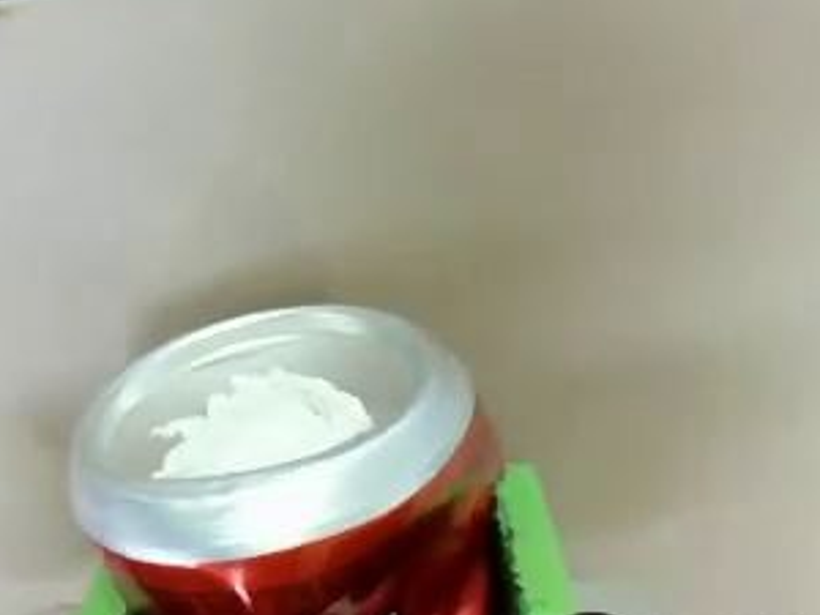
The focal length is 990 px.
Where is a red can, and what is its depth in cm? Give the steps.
Location: (280, 452)
Opposite edges: (124, 584), (487, 584)
Apparent size = 487 − 124 = 363 px
True size ≈ 4.5 cm
Distance = focal length × true size / apparent size = 990 × 4.5 / 363 = 12.3 cm
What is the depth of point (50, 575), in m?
0.15
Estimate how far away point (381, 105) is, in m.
0.12
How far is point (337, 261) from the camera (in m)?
0.13
